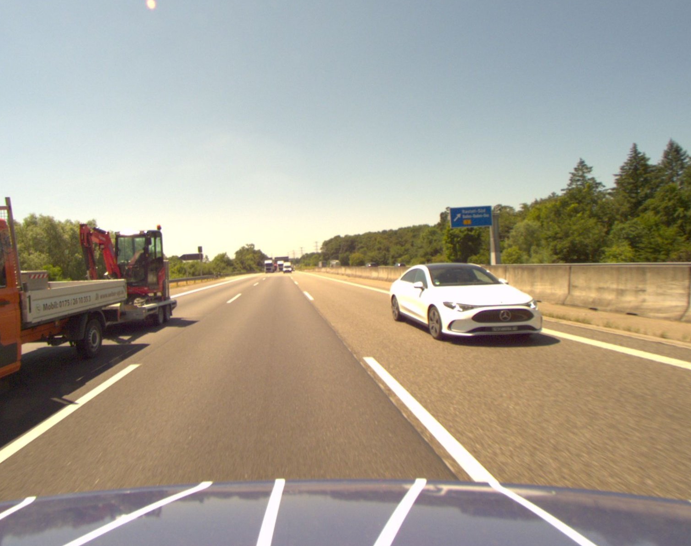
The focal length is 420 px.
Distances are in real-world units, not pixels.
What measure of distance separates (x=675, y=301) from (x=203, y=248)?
54336 mm

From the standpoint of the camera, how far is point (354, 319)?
12.3 m

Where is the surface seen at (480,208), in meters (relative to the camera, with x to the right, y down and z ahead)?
(17.25, -8.73, 59.60)

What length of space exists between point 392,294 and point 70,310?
7906mm

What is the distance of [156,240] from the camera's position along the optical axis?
11.5 metres

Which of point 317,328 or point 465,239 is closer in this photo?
point 317,328

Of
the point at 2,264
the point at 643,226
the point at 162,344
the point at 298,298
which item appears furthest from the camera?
the point at 643,226

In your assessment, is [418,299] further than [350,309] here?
No

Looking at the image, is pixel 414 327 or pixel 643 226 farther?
pixel 643 226

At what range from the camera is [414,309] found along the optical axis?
1130 centimetres

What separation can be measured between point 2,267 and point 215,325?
7136 mm

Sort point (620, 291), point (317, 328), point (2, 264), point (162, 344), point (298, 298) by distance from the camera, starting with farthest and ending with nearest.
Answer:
point (298, 298), point (620, 291), point (317, 328), point (162, 344), point (2, 264)

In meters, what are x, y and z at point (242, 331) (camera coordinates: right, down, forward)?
(-2.75, 1.51, 10.43)

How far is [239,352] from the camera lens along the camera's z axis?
7822mm

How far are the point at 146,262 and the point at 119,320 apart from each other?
3.20m

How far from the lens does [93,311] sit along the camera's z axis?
6698 millimetres

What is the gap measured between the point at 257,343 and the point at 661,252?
252 feet

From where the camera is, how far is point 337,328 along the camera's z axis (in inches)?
421

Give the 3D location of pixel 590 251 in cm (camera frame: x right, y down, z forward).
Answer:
(2802, -260, 5474)

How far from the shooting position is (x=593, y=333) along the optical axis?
9.68m

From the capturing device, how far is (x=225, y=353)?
780 centimetres

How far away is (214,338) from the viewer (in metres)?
9.50

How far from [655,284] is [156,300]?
40.6 feet
